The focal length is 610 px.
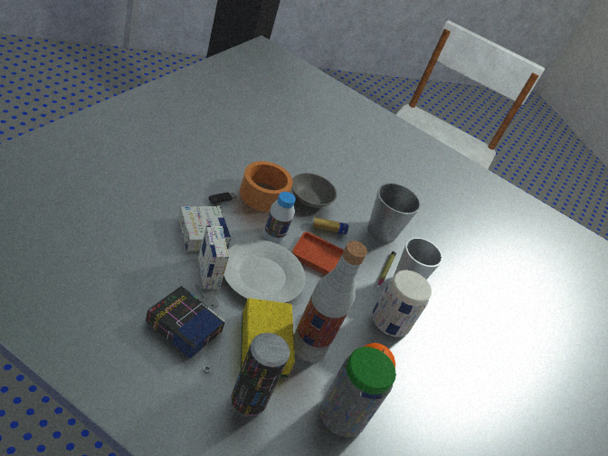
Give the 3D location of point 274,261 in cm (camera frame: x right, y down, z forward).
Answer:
(-5.2, 6.0, 109.3)

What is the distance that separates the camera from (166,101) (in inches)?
53.33

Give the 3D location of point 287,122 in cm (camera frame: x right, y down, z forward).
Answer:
(-3.9, -24.6, 143.2)

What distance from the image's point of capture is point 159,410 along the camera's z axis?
0.84m

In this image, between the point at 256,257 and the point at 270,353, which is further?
the point at 256,257

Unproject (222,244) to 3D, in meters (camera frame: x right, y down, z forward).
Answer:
(-0.131, 0.027, 0.980)

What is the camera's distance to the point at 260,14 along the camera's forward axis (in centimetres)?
218.8

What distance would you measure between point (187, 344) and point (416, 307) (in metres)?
0.37

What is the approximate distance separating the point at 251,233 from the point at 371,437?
42.5cm

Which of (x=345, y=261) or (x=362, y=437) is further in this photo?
(x=362, y=437)

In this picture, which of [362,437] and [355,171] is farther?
[355,171]

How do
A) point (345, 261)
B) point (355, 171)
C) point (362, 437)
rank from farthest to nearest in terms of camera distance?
point (355, 171), point (362, 437), point (345, 261)

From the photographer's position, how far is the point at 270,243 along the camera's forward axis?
1.11 m

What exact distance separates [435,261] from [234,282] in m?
0.36

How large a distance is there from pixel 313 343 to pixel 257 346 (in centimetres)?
15.9

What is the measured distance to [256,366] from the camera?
790 millimetres

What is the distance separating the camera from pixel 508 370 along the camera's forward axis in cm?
107.1

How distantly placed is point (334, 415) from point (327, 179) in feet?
1.80

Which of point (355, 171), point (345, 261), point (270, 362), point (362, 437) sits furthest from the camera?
point (355, 171)

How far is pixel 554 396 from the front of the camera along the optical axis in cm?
105.8

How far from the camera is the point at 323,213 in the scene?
1233mm

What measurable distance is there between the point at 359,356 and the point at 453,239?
21.41 inches

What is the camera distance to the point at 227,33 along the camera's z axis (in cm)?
229.2
